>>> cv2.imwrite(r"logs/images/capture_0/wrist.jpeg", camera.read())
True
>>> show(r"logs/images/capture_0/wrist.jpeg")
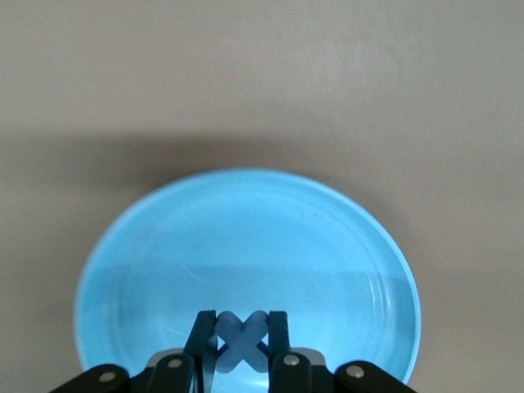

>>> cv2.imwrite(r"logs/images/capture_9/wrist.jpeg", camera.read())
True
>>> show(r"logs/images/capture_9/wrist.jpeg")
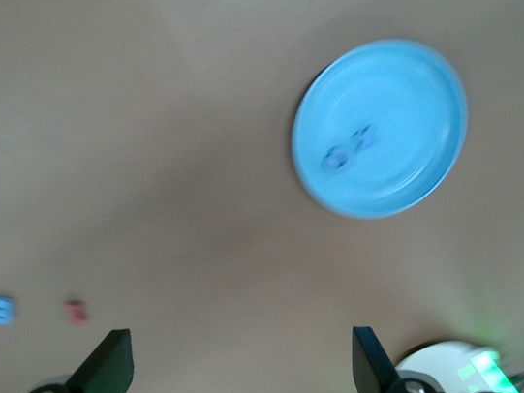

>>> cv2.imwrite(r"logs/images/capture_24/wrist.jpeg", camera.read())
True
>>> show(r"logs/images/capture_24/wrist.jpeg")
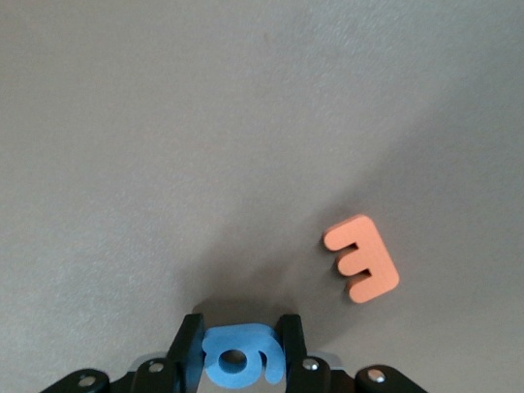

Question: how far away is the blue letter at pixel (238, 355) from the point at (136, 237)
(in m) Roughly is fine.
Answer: 0.07

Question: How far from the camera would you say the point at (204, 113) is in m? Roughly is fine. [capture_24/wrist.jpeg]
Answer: 0.15

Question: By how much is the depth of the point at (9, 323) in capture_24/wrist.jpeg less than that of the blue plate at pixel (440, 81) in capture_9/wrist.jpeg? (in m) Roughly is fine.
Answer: 0.24

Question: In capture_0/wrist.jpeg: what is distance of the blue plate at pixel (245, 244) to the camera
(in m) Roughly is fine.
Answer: 0.22

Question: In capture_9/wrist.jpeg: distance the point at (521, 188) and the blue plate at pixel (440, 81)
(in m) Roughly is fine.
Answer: 0.20

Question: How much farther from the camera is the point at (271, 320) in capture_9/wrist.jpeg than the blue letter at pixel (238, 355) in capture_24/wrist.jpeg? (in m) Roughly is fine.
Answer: 0.37

